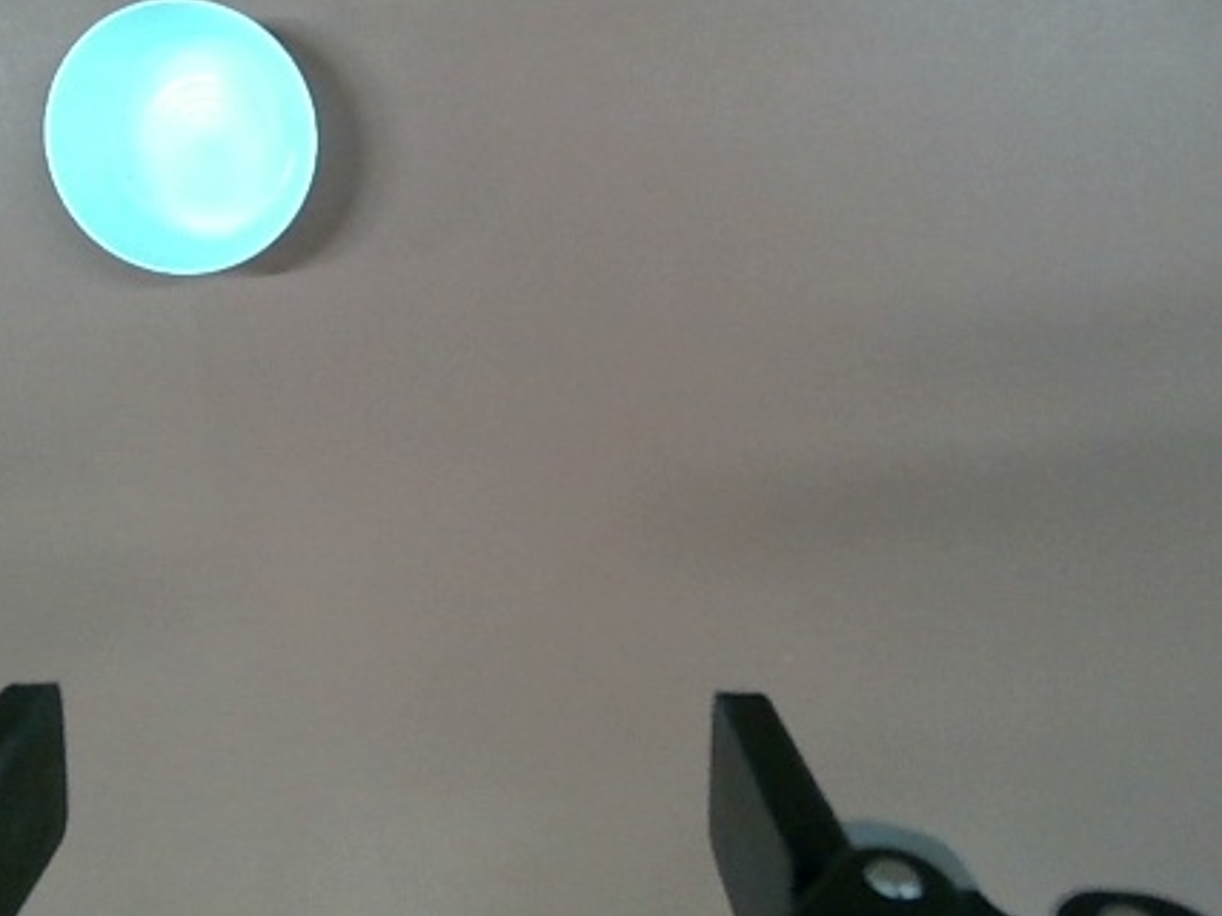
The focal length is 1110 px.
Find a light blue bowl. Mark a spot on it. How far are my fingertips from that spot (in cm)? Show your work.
Where the fingertips would meet: pixel (398, 716), depth ≈ 16.4 cm
Light blue bowl: pixel (181, 121), depth ≈ 51.5 cm
Ahead = object depth - fingertip depth = 51.5 - 16.4 = 35.1 cm
Right of the fingertips ≈ -12.4 cm
Down from the fingertips ≈ -14.9 cm
Distance = sqrt(ahead^2 + right^2 + down^2) = sqrt(35.1^2 + (-12.4)^2 + (-14.9)^2) = 40.1 cm
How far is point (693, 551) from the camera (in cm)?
54.7
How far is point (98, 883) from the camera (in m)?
0.587
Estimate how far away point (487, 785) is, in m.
0.570
